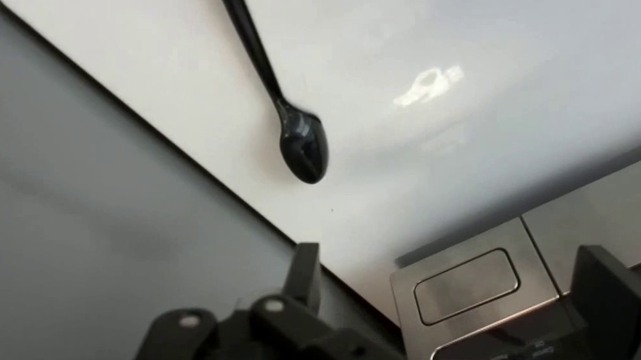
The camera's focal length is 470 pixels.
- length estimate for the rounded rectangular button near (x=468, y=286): 65 millimetres
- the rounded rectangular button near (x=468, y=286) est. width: 31 millimetres
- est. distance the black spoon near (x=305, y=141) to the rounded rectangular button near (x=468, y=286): 138 millimetres
